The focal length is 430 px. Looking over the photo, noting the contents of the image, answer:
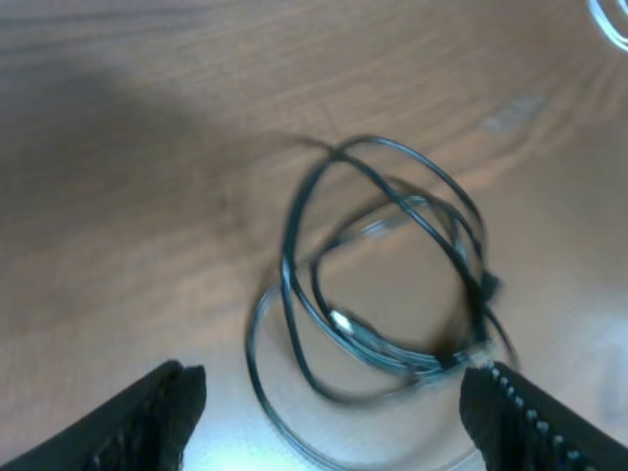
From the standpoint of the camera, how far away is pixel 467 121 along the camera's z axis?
0.348 meters

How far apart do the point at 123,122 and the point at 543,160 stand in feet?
1.106

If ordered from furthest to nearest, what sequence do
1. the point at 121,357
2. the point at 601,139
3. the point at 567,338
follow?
the point at 601,139 → the point at 567,338 → the point at 121,357

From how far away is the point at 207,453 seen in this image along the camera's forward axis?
0.783 feet

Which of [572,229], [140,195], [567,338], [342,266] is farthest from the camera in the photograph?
[572,229]

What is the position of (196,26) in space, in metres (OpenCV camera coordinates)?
(-0.078, -0.140, 0.288)

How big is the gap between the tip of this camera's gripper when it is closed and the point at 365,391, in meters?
0.194

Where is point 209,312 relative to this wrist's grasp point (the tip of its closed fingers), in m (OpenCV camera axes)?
(-0.065, 0.011, 0.159)

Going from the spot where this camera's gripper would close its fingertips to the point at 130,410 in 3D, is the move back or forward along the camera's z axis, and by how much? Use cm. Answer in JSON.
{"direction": "back", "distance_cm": 2.4}

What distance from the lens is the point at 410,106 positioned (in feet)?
1.090

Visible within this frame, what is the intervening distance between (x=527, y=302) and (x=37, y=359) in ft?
1.088

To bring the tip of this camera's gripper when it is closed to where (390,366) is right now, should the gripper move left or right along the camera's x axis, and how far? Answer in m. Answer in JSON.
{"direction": "right", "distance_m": 0.048}

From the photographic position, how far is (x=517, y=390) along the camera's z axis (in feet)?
0.250

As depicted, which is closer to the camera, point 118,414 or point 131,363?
point 118,414

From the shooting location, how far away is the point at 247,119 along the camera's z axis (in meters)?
0.286

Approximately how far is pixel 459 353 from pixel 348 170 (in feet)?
0.506

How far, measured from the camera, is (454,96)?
34.9 cm

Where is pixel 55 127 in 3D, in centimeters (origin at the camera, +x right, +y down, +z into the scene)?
(-14.7, -6.2, 24.8)

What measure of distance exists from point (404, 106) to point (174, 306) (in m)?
0.223

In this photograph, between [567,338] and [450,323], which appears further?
[567,338]

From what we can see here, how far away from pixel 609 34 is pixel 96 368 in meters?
0.560

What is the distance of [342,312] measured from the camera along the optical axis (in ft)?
0.919

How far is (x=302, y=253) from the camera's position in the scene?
0.280m

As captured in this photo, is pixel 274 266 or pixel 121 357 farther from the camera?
pixel 274 266

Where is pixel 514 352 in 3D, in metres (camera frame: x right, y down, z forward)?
(0.155, 0.090, 0.318)

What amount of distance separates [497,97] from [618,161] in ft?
0.497

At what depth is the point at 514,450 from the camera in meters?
0.077
